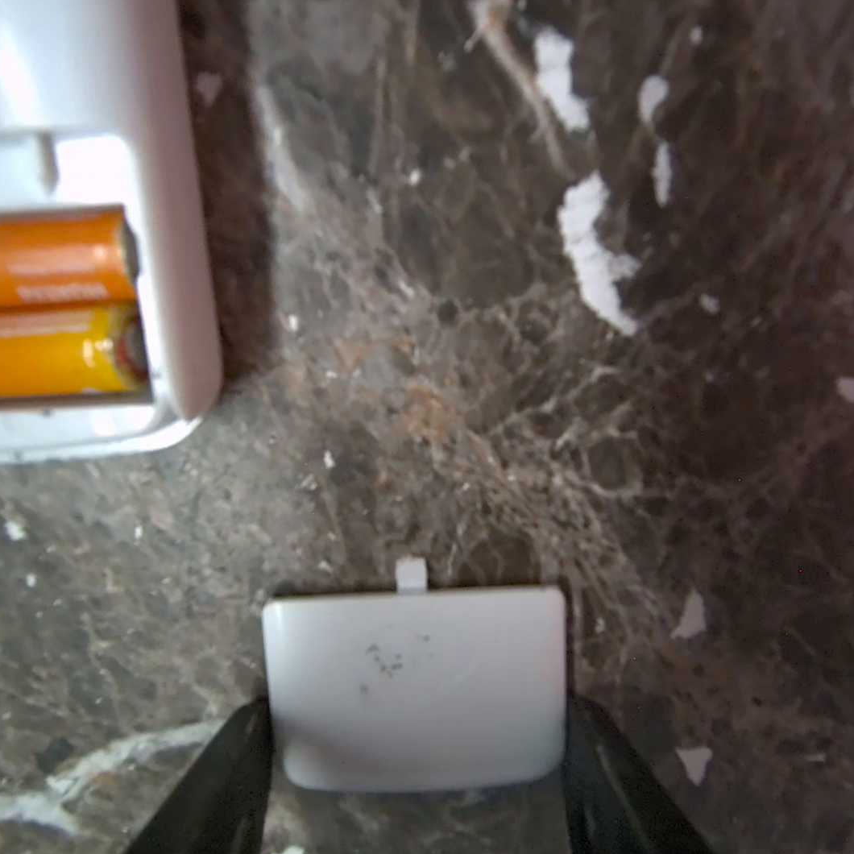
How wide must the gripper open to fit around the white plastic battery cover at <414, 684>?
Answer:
3.4 cm
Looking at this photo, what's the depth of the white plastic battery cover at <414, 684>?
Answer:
9.1 cm
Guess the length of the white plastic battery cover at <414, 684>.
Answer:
5.0 cm
